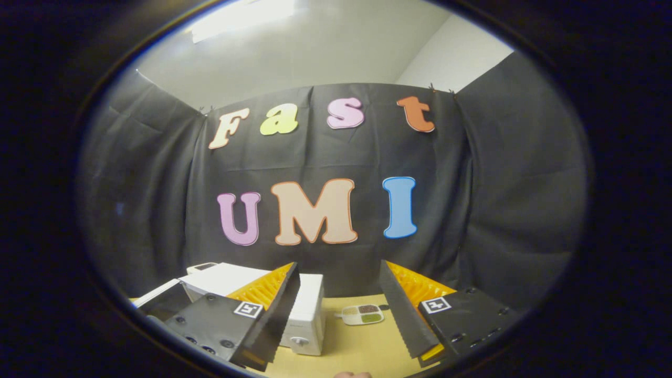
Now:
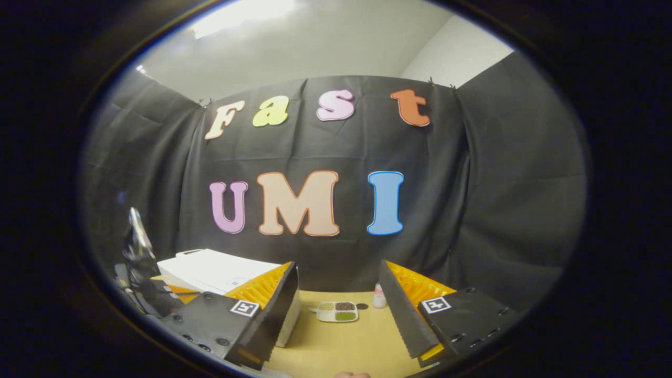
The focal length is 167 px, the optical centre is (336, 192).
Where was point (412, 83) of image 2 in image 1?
[415, 90]
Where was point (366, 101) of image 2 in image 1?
[374, 108]
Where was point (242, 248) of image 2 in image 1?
[258, 260]
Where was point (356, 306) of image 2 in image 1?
[379, 308]
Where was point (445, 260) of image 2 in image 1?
[455, 257]
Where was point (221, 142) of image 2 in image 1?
[227, 151]
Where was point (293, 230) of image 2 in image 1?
[311, 239]
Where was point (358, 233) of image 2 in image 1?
[376, 238]
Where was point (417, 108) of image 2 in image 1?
[422, 114]
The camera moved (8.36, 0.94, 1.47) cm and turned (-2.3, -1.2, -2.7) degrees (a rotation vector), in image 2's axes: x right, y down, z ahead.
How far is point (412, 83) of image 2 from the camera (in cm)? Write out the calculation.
Match in image 1: (415, 90)
Lens distortion: too large to triangulate
Estimated depth ~ 70.8 cm
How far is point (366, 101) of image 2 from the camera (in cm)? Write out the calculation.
Match in image 1: (374, 108)
Lens distortion: too large to triangulate
Estimated depth ~ 71.4 cm
